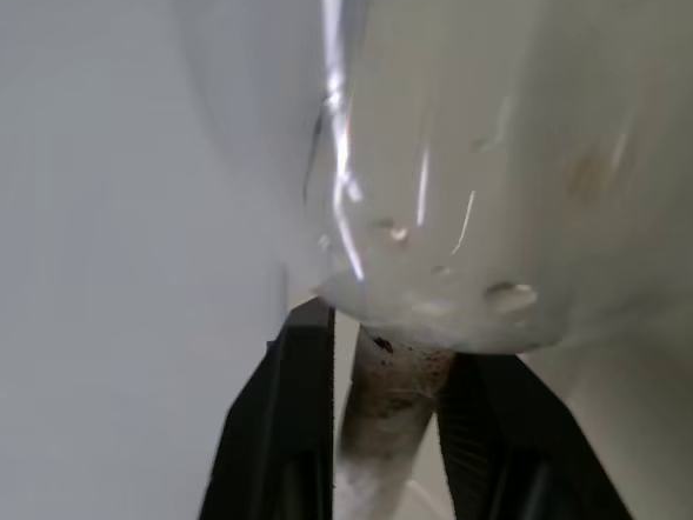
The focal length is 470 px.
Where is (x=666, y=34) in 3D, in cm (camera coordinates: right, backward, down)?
(4.7, -7.1, -3.3)

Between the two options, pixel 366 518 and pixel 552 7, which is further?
pixel 366 518

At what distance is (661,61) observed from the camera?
7.1 cm

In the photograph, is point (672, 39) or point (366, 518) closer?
point (672, 39)

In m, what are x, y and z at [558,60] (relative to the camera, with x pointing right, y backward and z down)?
(0.032, -0.072, -0.030)

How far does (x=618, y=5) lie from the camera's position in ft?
0.23

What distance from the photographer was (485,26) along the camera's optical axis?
0.07 metres

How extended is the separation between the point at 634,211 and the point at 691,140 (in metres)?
0.01

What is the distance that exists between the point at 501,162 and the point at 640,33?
2.7 centimetres

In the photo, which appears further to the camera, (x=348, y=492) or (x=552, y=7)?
(x=348, y=492)

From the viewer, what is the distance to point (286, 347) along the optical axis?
0.07 m

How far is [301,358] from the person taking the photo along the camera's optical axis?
69 mm

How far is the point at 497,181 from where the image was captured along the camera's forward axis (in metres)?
0.07

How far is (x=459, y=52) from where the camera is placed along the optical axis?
0.08 metres

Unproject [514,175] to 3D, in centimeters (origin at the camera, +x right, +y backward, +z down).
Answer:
(2.5, -7.1, -1.3)

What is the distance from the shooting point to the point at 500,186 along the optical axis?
2.82 inches

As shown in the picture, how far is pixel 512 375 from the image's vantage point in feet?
0.23

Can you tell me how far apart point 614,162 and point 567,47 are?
1.9 cm

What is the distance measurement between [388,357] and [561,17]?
2.22 inches

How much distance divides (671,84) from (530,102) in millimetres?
20
